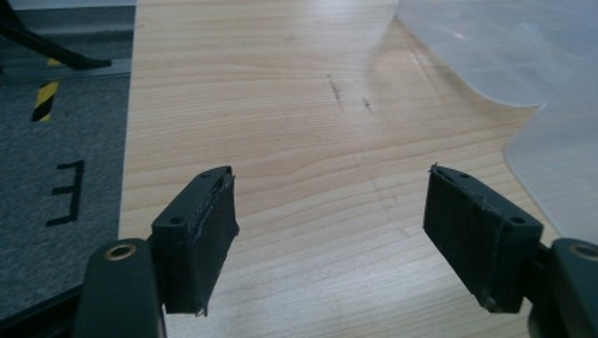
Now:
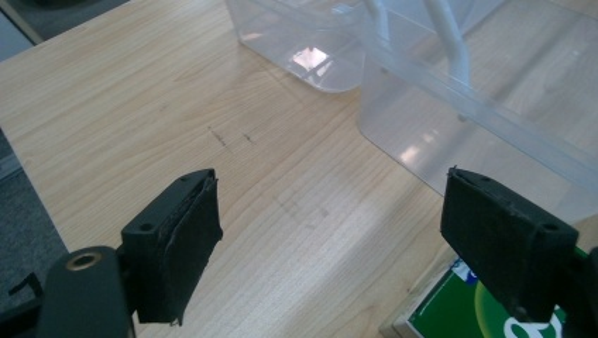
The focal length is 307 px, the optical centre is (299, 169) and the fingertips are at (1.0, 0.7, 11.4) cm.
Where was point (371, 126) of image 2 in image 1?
[522, 160]
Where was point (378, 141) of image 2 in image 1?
[526, 181]
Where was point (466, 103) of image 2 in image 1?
out of view
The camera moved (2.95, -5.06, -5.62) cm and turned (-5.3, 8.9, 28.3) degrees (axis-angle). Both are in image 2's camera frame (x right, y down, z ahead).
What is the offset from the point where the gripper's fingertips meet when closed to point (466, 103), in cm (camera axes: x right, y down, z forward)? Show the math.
Match in image 1: out of view, so can't triangulate
Estimated depth ~ 17.2 cm
Right of the camera = (x - centre x) * depth / focal length = (466 - 299) * 17.2 / 307 = 9.4 cm
Down from the camera = (y - centre y) * depth / focal length = (103 - 169) * 17.2 / 307 = -3.7 cm
From the fingertips = (right, down, depth) - fingertips = (9.4, -3.7, 17.2) - (1.0, 0.7, 11.4) = (8.4, -4.4, 5.8) cm
Is that point where the fingertips would close? no
